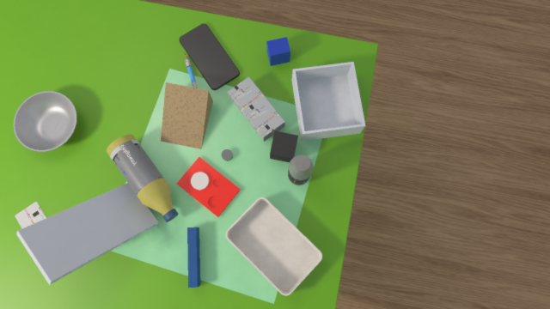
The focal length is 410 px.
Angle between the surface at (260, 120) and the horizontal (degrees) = 0 degrees
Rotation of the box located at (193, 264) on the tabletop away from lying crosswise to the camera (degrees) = 86 degrees
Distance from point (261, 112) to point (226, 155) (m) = 0.12 meters
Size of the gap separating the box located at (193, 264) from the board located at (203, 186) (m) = 0.04 meters
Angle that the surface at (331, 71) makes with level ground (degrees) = 90 degrees
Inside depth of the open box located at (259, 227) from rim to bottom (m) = 0.04 meters
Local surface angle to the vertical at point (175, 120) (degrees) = 60 degrees
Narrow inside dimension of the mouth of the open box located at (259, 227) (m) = 0.11 meters
